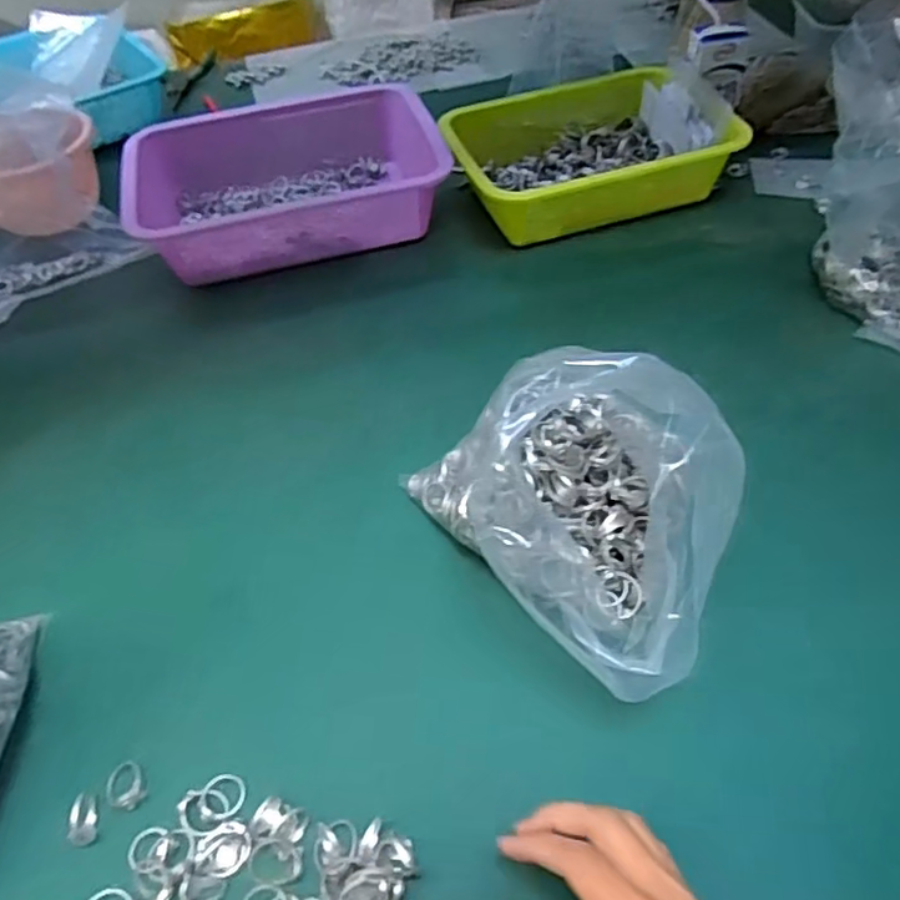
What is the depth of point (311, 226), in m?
0.738
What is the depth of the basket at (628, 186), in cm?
77.2
